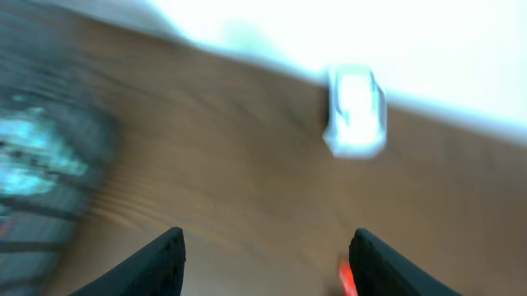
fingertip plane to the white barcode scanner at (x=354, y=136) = 13.5 inches
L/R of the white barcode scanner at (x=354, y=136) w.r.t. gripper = right
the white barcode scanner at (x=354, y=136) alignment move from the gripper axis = 5.9 inches to the right, 4.2 inches down
